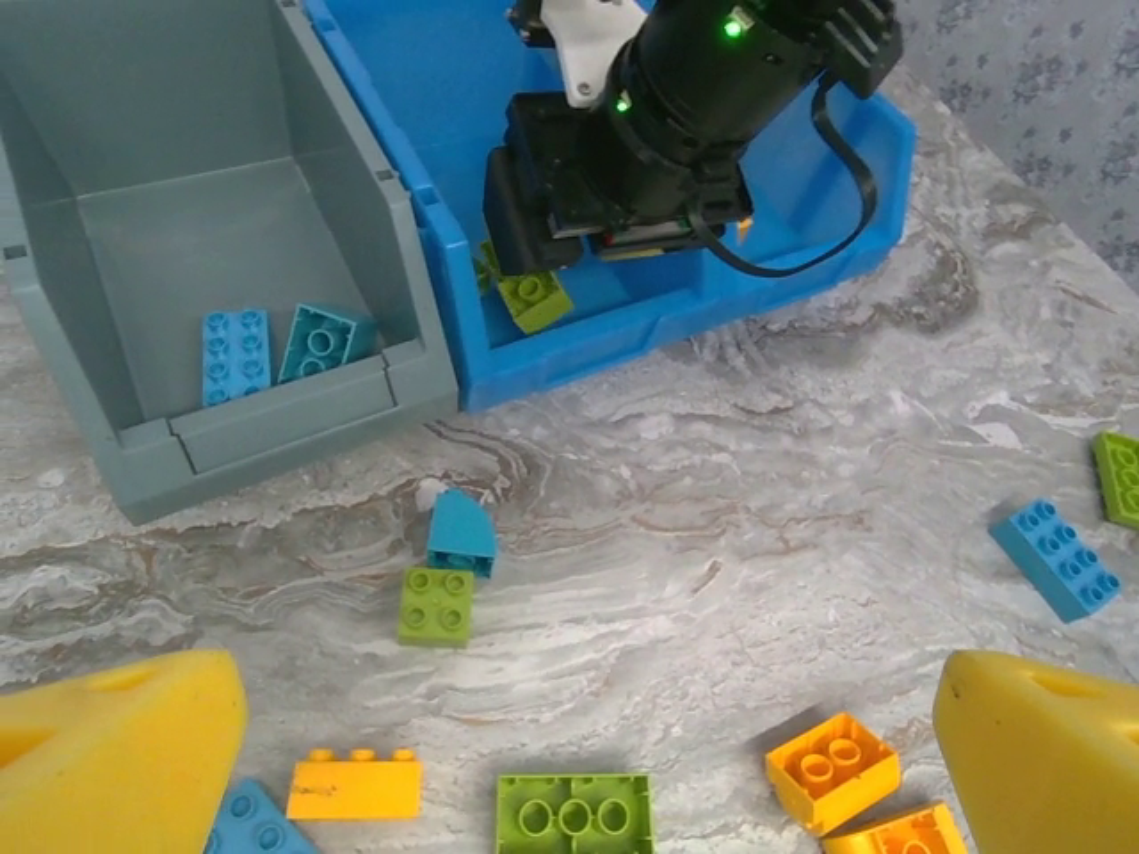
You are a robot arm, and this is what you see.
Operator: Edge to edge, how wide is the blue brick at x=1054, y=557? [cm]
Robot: 3.7 cm
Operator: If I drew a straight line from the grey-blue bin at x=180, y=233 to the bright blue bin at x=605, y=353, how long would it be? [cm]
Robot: 26.3 cm
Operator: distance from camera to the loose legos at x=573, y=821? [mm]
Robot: 281 mm
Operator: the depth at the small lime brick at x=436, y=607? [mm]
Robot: 313 mm
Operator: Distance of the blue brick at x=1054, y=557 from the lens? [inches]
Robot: 15.3 in
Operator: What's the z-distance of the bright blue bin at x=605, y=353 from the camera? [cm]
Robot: 38.2 cm
